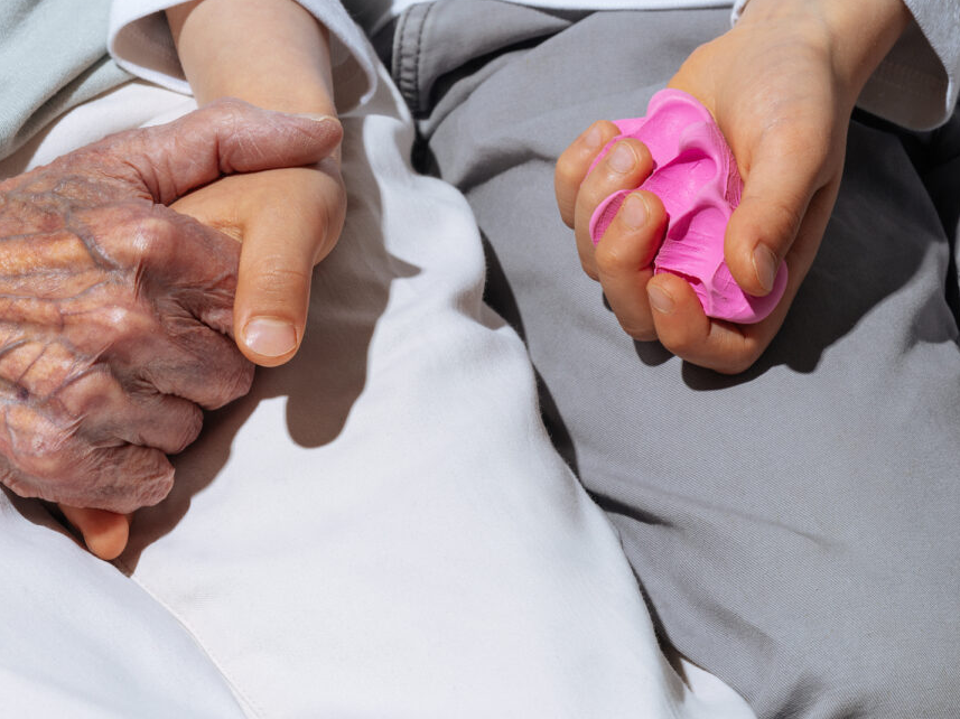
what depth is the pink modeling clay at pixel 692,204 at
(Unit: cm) 38.1
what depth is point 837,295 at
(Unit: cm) 42.2
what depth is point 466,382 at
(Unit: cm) 39.8
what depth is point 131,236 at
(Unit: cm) 35.5
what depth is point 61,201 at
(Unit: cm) 37.2
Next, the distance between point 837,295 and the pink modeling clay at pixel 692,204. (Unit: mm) 79
